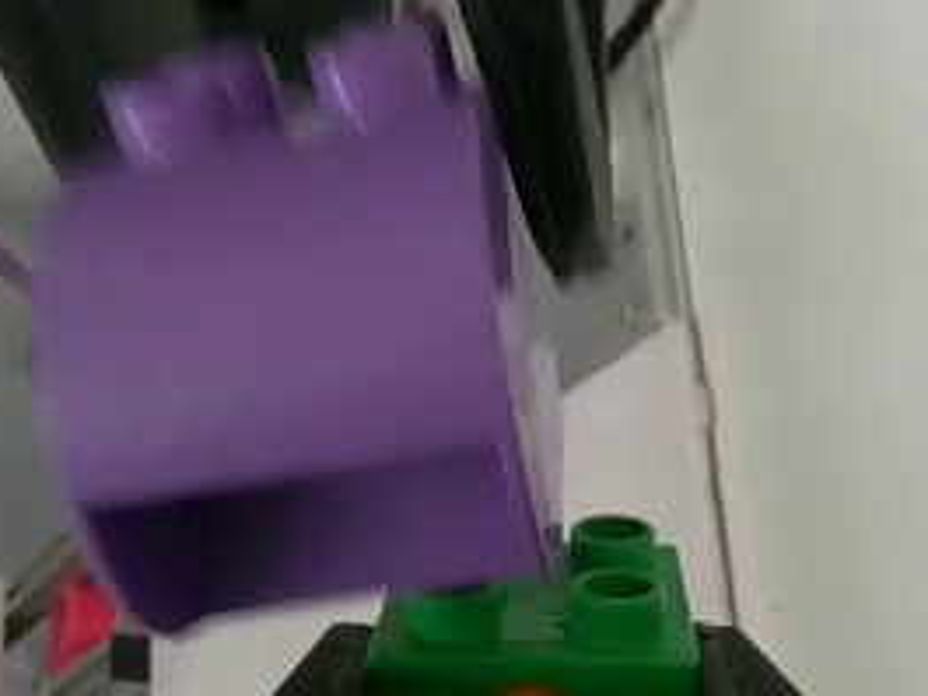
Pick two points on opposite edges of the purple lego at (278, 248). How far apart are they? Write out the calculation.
Real span: about 4.3 cm
Edges: (247, 46), (332, 592)
Span in pixels = sqrt((332 - 247)^2 + (592 - 46)^2) = 553 px
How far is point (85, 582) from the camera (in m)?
0.938
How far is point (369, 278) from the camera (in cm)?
9.0
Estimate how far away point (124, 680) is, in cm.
83.8
